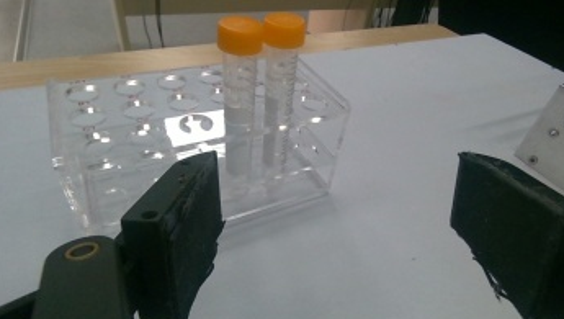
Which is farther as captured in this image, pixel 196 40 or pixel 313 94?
pixel 196 40

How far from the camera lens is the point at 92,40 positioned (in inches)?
77.31

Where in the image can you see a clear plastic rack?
[110,162]

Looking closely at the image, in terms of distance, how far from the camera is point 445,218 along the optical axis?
249 millimetres

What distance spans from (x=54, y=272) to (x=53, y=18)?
2.571 m

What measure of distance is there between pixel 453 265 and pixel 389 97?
0.209 m

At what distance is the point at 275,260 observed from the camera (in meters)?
0.210

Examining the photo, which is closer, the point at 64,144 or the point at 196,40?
the point at 64,144

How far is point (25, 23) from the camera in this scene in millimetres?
2036

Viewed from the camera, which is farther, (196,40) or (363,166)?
(196,40)

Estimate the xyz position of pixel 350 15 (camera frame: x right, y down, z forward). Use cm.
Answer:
(34.0, -70.8, 175.0)

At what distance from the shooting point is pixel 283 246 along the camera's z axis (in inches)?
8.64

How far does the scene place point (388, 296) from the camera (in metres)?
0.198

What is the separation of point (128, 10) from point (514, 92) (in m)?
1.378

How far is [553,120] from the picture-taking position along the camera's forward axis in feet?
0.917

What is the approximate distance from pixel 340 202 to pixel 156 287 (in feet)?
0.639

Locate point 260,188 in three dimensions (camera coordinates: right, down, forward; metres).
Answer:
(-0.013, 0.019, 0.229)

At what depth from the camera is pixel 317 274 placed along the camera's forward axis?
0.674 feet
